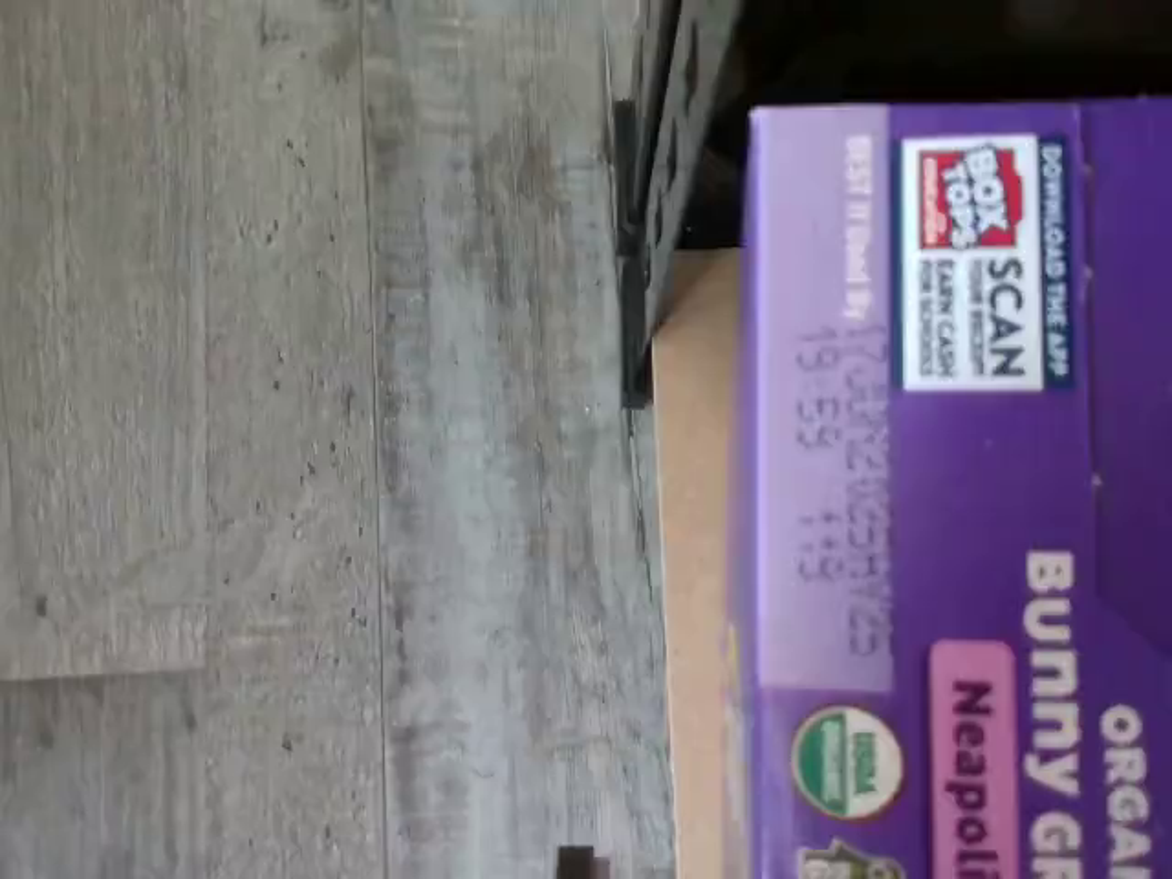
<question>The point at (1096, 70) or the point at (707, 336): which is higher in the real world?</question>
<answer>point at (1096, 70)</answer>
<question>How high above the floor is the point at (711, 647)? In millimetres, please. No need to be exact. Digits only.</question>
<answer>74</answer>
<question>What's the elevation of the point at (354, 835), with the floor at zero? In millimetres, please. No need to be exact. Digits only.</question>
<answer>0</answer>
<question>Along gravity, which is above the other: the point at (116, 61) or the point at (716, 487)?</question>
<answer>point at (716, 487)</answer>
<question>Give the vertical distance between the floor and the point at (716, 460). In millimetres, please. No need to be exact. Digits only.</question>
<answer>74</answer>
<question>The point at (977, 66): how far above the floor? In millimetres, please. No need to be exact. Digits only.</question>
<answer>135</answer>
